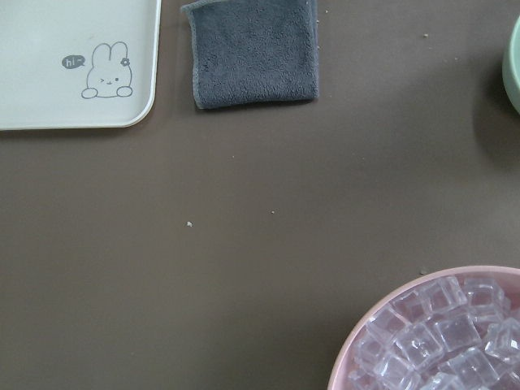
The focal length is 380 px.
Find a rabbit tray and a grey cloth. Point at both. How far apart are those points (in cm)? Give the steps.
Rabbit tray: at (78, 60), depth ~ 41.7 cm
Grey cloth: at (255, 46), depth ~ 37.1 cm
Offset across the image ~ 19.8 cm
Depth offset = 41.7 - 37.1 = 4.6 cm
Distance = sqrt(offset across the image**2 + depth offset**2) = sqrt(19.8**2 + 4.6**2) = 20.3 cm
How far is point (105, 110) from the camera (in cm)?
40.1
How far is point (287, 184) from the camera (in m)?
0.359
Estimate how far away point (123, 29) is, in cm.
41.2
